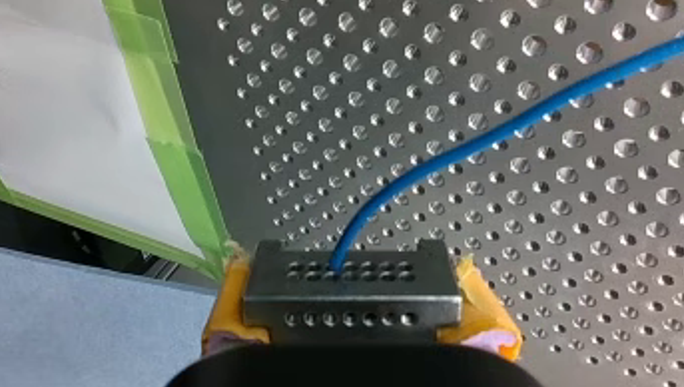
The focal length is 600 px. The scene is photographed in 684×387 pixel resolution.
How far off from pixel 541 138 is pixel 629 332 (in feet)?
0.416

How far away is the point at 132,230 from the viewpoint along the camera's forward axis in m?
0.512

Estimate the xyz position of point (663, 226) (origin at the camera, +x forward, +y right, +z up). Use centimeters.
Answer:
(26.3, 14.0, -1.4)

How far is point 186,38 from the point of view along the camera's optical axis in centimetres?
31.8

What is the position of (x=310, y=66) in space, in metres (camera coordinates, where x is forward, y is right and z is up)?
(0.291, -0.015, 0.061)

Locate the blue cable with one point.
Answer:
[535,108]

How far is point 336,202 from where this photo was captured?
0.353 m

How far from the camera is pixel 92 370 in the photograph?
0.621 meters

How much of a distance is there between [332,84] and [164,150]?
0.155 m

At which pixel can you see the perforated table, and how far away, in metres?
(615, 270), 0.289 metres

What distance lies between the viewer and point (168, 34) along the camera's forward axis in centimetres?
32.2

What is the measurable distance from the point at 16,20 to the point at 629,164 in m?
0.375

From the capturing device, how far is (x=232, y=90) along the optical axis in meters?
0.329

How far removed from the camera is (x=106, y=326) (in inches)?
22.09

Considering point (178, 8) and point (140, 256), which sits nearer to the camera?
point (178, 8)

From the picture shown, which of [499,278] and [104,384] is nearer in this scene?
[499,278]

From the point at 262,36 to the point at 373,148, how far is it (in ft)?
0.257

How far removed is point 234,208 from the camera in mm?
408

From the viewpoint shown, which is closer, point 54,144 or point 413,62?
point 413,62
